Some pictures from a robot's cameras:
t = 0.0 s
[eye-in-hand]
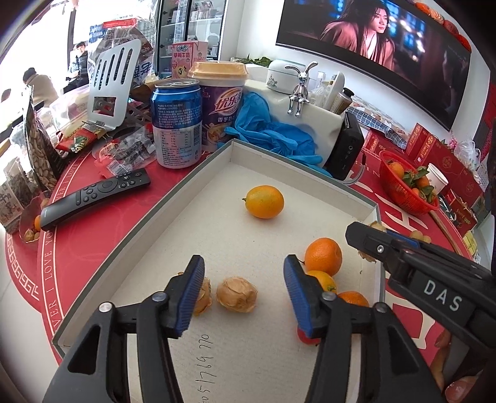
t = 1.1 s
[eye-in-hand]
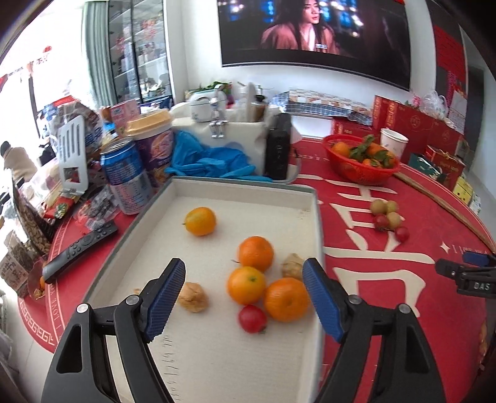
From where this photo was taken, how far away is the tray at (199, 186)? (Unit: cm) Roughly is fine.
27 cm

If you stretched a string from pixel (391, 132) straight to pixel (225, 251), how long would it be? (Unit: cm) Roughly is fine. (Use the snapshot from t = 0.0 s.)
161 cm

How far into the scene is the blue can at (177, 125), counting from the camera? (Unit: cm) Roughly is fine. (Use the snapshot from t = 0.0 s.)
19 cm

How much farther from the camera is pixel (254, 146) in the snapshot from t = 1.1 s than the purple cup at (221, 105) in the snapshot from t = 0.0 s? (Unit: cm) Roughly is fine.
6 cm

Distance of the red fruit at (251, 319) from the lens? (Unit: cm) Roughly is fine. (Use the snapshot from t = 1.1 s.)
13 cm

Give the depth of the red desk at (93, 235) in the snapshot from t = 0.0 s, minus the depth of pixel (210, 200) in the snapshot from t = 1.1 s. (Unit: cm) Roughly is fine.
-12 cm

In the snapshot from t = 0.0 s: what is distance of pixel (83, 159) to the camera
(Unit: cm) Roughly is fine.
23 cm

